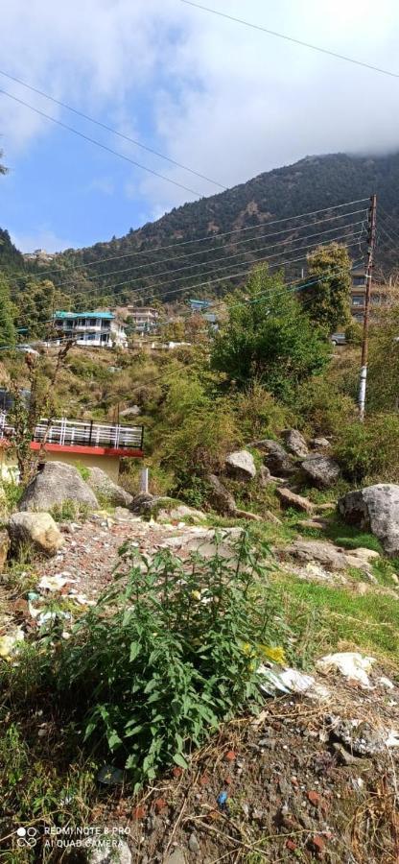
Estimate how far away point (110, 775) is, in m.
2.551
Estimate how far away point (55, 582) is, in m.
4.457
